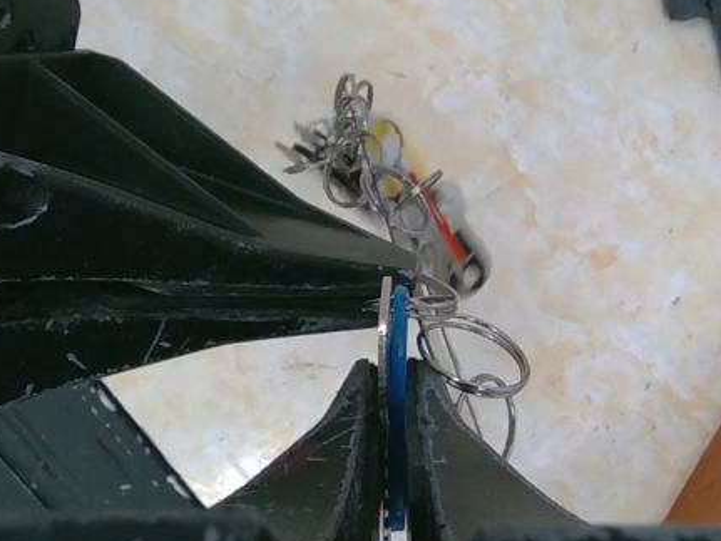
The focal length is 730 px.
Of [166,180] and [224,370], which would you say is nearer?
[166,180]

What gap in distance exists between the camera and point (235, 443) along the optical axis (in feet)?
1.379

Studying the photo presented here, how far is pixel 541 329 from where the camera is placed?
1.418 ft

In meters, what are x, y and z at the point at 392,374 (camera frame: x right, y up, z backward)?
(0.006, -0.018, -0.122)

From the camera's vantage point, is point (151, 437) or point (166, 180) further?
point (151, 437)

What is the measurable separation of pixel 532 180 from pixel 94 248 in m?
0.346

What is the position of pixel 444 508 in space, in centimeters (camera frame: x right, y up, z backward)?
(0.9, -2.5, -7.4)

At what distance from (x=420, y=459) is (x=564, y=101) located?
366 mm

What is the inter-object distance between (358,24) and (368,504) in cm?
35.9

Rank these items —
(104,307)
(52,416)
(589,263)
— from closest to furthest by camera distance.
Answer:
(104,307) < (52,416) < (589,263)

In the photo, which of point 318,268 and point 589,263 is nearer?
point 318,268

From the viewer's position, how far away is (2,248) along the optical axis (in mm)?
98

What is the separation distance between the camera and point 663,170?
0.428 meters

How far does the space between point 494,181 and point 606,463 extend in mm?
193

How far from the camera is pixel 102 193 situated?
0.105 meters

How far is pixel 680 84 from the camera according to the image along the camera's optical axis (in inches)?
16.64

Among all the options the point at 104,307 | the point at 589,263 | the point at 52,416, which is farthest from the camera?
the point at 589,263

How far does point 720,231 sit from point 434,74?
0.206m

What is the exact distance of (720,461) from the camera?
44.0cm

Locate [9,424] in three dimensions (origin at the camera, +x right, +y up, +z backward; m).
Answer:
(-0.187, -0.083, -0.401)

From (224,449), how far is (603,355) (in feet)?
0.767

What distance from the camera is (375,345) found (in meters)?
0.422

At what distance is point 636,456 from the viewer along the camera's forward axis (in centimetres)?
45.0
